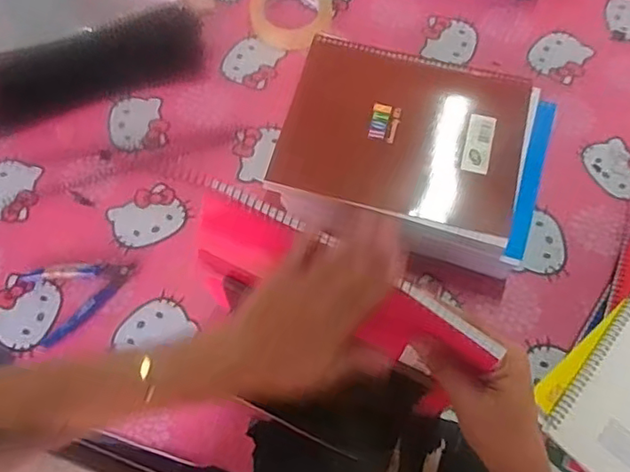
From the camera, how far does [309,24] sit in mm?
785

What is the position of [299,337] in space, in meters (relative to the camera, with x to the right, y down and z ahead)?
(-0.012, 0.077, 0.438)

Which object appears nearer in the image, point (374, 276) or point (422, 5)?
point (374, 276)

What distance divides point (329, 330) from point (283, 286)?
0.048m

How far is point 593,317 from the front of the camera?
23.96 inches

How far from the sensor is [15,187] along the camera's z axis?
684 millimetres

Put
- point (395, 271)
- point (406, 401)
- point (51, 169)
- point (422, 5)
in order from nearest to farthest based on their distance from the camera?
point (395, 271), point (406, 401), point (51, 169), point (422, 5)

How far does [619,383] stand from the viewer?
21.99 inches

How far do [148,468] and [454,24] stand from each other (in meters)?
0.658

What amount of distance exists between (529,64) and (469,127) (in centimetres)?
21.2

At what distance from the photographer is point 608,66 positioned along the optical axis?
0.763 m

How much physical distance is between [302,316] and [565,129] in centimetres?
46.3

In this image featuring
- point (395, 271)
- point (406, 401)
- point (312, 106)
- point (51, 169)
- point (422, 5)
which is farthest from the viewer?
point (422, 5)

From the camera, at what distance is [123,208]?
2.219 feet

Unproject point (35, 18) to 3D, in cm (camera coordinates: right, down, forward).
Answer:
(-39.4, -30.8, 81.6)

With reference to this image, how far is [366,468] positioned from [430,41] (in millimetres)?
539

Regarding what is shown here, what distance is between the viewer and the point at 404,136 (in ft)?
2.060

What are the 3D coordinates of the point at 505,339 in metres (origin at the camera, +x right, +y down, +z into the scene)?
(0.201, 0.109, 0.616)

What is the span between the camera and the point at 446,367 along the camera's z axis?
43.4 centimetres

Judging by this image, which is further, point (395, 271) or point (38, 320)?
point (38, 320)

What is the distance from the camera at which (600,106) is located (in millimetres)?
735

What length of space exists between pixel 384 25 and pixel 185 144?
314 mm

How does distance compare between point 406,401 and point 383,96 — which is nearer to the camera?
point 406,401
